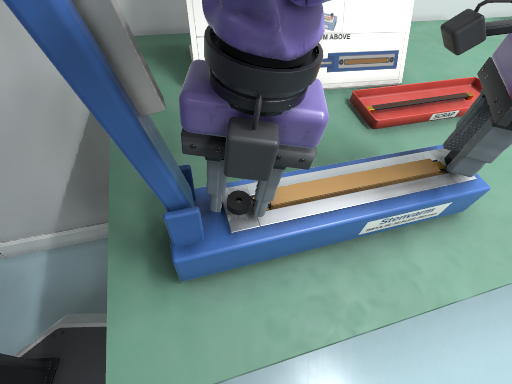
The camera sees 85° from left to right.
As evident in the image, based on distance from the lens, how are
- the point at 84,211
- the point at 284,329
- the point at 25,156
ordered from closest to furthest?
1. the point at 284,329
2. the point at 25,156
3. the point at 84,211

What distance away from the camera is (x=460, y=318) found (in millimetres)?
1119

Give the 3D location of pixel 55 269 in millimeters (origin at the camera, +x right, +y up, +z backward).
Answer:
(-796, -308, -1114)

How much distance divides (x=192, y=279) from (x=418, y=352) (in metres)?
1.10

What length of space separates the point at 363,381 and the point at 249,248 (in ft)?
3.22

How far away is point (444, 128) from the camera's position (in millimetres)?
512

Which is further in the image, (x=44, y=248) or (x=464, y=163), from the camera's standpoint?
(x=44, y=248)

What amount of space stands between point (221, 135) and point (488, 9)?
1.12 meters

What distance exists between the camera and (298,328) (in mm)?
290

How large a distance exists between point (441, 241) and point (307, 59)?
1.082ft

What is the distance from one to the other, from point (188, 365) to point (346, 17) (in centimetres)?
58.7

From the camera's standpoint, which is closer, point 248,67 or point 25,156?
point 248,67

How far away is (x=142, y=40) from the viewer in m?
0.62

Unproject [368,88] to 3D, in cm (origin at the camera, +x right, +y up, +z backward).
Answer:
(23.0, 21.1, -57.3)

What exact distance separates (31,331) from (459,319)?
5.250 ft

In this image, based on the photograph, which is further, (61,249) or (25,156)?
(61,249)

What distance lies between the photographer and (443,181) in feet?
1.12

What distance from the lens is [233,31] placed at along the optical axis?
0.14 metres

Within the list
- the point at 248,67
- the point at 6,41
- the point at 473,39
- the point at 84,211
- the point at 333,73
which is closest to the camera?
the point at 248,67

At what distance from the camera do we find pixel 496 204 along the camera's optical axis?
412 millimetres

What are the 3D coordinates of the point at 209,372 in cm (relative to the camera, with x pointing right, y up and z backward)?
(-4.3, -16.8, -26.1)

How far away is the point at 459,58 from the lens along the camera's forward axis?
2.245 feet

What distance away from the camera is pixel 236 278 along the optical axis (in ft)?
1.04
